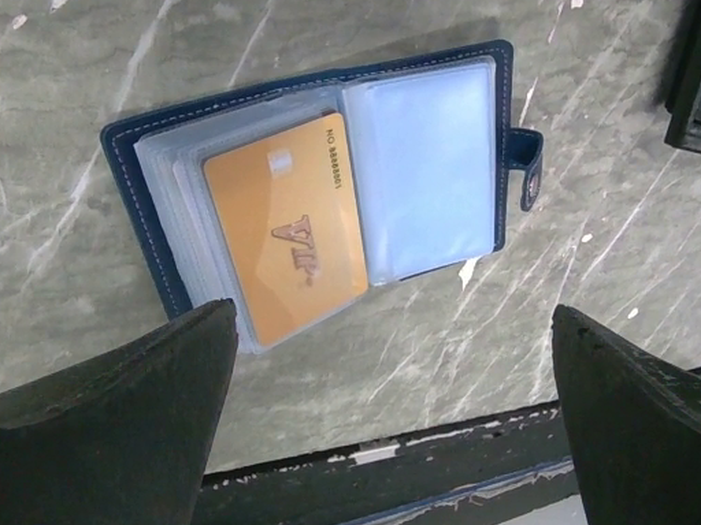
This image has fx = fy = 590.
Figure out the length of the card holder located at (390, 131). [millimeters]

Approximately 155 millimeters.

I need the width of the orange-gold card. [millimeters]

roughly 52 millimeters

